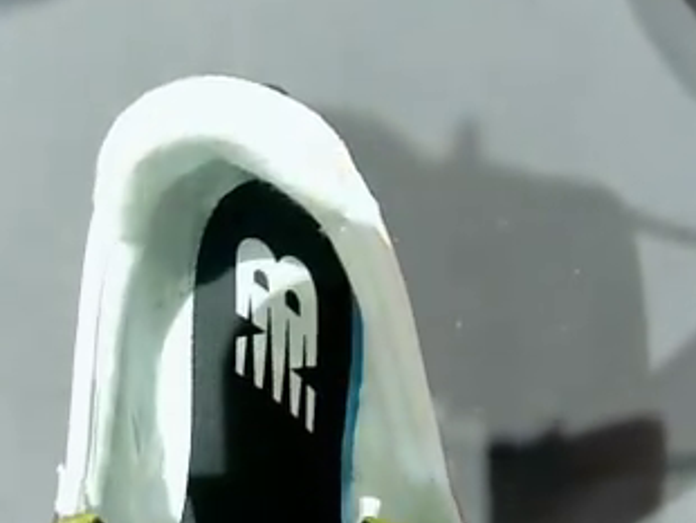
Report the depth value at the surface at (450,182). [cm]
About 20.3 centimetres from the camera.

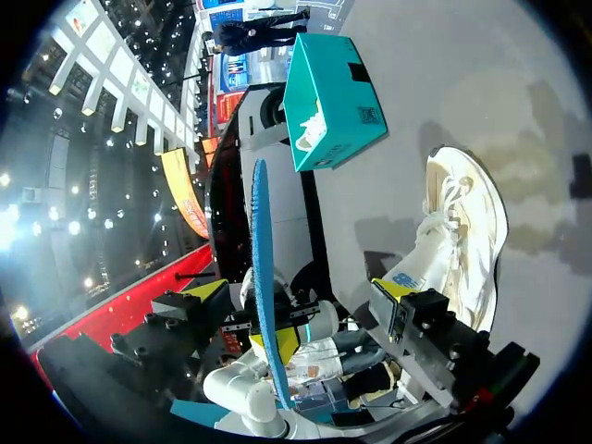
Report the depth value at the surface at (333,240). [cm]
About 85.6 centimetres from the camera.

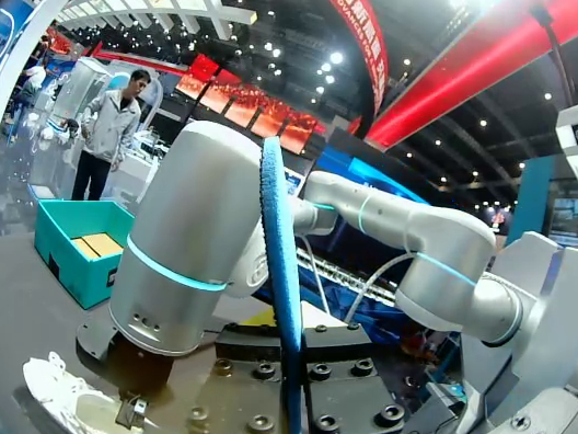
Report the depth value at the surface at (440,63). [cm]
About 288.1 centimetres from the camera.

